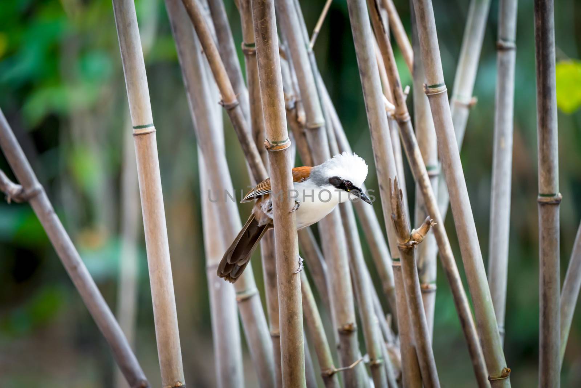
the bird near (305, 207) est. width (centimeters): 8
